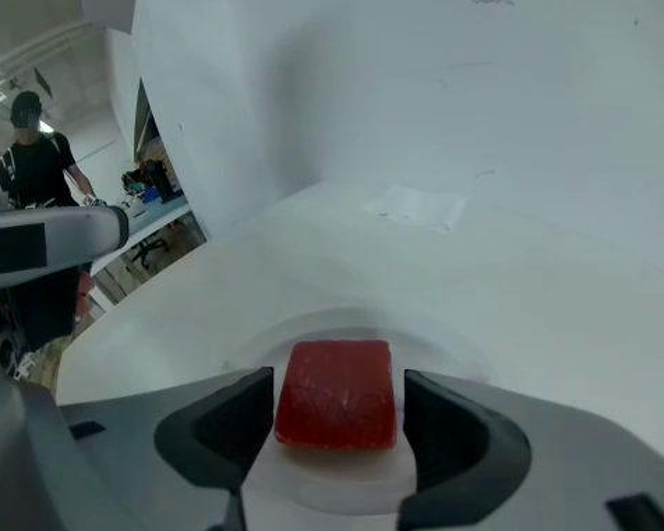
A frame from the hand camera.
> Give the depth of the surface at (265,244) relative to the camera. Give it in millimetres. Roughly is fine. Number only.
287
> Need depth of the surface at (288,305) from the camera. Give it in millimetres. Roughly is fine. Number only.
195
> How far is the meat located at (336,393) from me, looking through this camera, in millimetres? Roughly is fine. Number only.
82
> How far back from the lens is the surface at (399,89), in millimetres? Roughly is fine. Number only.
240
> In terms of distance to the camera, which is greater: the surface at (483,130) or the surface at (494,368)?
surface at (483,130)
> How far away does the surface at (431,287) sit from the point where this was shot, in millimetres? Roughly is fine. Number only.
174
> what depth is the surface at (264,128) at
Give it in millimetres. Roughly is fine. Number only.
472
